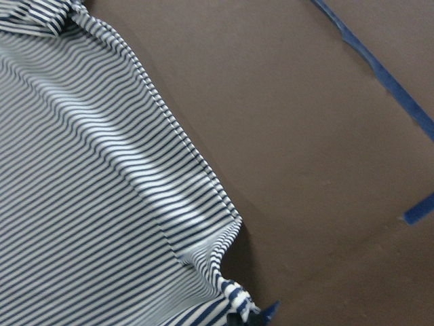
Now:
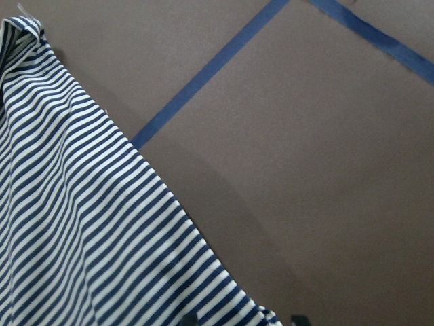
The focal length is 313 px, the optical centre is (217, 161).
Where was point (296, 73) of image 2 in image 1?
out of view
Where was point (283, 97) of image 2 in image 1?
out of view
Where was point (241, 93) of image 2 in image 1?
out of view
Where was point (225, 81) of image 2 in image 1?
out of view
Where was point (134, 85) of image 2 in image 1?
out of view
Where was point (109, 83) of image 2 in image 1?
out of view
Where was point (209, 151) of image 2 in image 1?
out of view
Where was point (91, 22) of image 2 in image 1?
out of view
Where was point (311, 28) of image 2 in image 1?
out of view
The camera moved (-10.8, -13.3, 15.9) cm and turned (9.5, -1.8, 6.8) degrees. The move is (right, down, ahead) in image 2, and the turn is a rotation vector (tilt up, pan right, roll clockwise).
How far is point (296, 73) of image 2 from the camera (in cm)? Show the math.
Match in image 1: out of view, so can't triangulate
Depth by eye ≈ 19.4 cm
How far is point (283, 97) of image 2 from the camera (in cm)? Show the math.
Match in image 1: out of view, so can't triangulate
Depth by eye ≈ 19.2 cm
